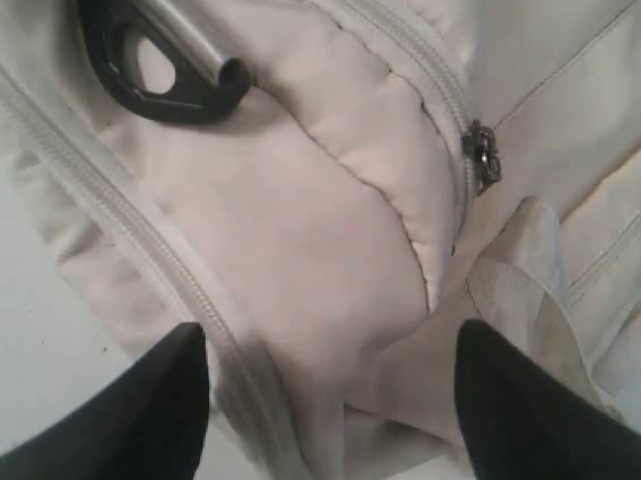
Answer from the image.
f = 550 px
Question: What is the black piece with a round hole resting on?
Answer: The pale pink fabric

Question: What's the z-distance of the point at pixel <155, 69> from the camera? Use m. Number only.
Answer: 0.136

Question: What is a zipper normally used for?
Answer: Opening and closing fabric items

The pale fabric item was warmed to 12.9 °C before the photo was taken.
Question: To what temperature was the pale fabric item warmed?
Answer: It was warmed to 12.9 °C.

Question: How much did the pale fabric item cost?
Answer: Can't tell from the photo

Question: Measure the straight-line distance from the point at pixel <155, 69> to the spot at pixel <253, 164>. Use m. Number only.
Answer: 0.033

